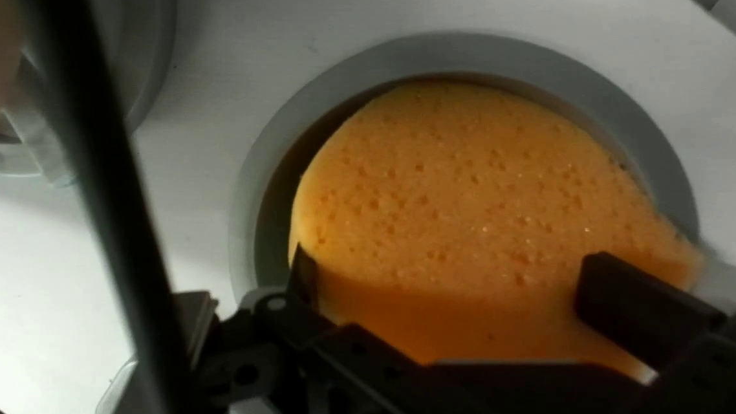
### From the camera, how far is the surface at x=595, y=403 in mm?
83 mm.

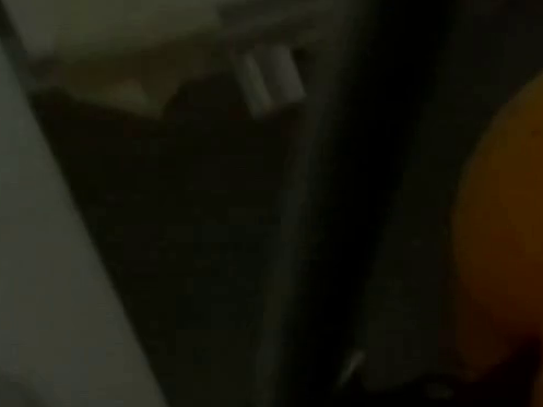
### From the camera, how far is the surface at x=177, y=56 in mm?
137 mm.

